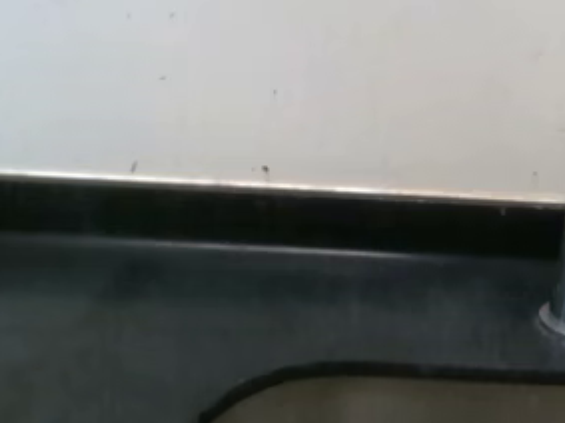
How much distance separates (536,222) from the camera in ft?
1.519

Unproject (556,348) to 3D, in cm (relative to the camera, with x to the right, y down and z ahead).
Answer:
(16.6, 8.3, 37.1)

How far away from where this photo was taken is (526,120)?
459 millimetres

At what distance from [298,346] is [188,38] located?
0.233 metres

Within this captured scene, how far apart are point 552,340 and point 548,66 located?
0.195 meters

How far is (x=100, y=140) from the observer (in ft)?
1.737

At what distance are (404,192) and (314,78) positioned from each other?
0.346ft

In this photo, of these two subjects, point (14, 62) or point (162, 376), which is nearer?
point (162, 376)

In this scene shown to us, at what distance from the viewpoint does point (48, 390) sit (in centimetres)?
37.5

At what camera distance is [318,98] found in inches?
19.03

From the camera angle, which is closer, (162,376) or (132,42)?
(162,376)

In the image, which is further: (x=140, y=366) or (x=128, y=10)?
(x=128, y=10)

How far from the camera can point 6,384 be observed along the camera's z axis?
38.7cm

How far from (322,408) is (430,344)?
8.3cm

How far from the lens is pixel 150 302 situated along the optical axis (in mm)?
456

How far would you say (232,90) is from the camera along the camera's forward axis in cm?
49.4

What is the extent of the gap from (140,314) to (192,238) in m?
0.096

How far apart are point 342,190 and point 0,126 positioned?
258mm

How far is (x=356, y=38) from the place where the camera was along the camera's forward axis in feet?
1.519

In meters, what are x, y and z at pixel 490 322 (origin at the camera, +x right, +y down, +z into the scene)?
(0.133, 0.071, 0.401)

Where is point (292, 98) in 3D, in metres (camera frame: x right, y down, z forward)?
(0.010, -0.081, 0.487)
